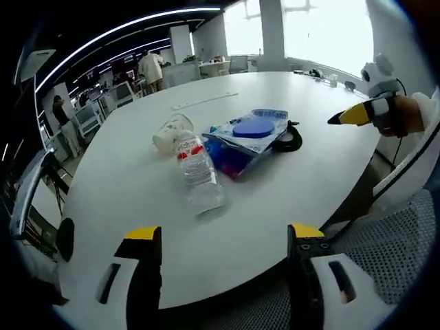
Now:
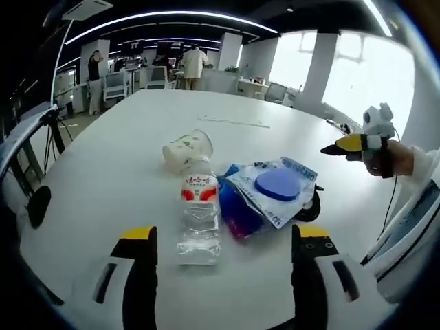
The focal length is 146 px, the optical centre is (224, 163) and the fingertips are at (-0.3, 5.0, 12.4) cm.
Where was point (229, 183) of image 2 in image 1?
[213, 139]
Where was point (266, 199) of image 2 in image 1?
[245, 140]
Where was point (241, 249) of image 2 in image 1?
[240, 186]
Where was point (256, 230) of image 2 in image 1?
[246, 164]
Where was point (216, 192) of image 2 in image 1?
[203, 148]
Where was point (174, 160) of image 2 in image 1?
[165, 142]
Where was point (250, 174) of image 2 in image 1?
[227, 128]
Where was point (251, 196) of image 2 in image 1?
[232, 140]
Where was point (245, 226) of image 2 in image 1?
[236, 166]
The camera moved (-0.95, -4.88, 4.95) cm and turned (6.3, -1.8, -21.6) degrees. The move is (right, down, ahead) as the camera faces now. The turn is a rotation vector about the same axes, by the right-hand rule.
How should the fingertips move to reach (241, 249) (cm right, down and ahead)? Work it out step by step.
Same point in image 1: (240, 186)
Lens distortion: too large to triangulate
Estimated depth ≈ 17.5 cm
Right of the camera ≈ 2.4 cm
Down from the camera ≈ 11.9 cm
From the fingertips = (right, down, depth) - fingertips = (2.4, 11.9, 17.5) - (-0.3, 5.0, 12.4) = (2.7, 6.9, 5.1) cm
Between the fingers? no
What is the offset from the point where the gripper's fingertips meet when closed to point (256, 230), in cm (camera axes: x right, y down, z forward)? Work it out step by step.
Same point in image 1: (246, 164)
Lens distortion: too large to triangulate
Estimated depth ≈ 17.9 cm
Right of the camera ≈ 4.4 cm
Down from the camera ≈ 9.1 cm
From the fingertips = (right, down, depth) - fingertips = (4.4, 9.1, 17.9) - (-0.3, 5.0, 12.4) = (4.7, 4.1, 5.5) cm
Between the fingers? no
